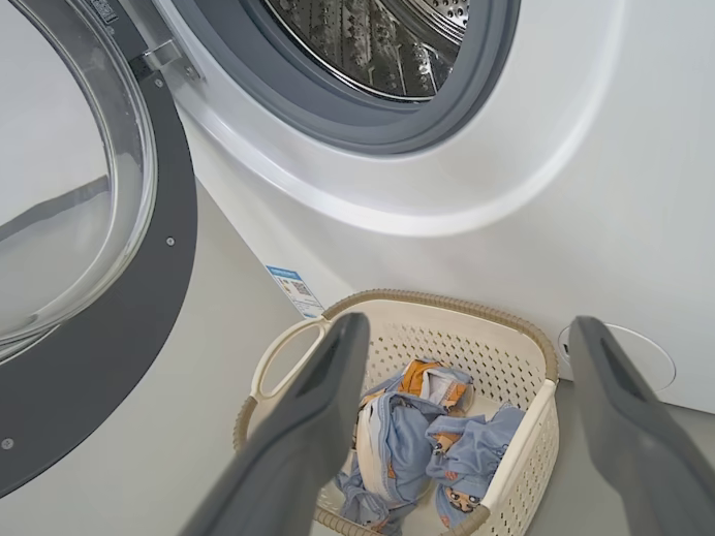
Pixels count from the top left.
I need the actual distance from the spot at (550, 118) to the spot at (587, 122), not the on-screen one.
A) 19 millimeters
B) 11 millimeters
C) 7 millimeters
D) 32 millimeters
D) 32 millimeters
how far away is the spot at (399, 193) from the camera in this shot
A) 883 millimeters
B) 1709 millimeters
C) 235 millimeters
D) 456 millimeters
D) 456 millimeters
Compared with the spot at (300, 3), is the spot at (446, 482) closer to the camera?
A) No
B) Yes
B) Yes
the depth at the spot at (550, 118)?
A) 542 millimeters
B) 307 millimeters
B) 307 millimeters
From where this photo was taken, how far away is the spot at (494, 284)?
A) 225 millimeters
B) 447 millimeters
C) 888 millimeters
B) 447 millimeters
How far does the spot at (587, 122) lie from the point of view of this shot?
A) 279 millimeters
B) 132 millimeters
A) 279 millimeters
Tell me the distance between the spot at (399, 193) and the spot at (300, 3).
A) 56 millimeters
B) 112 millimeters
C) 224 millimeters
C) 224 millimeters
Looking at this photo, what's the depth of the spot at (672, 150)?
A) 525 millimeters
B) 258 millimeters
B) 258 millimeters
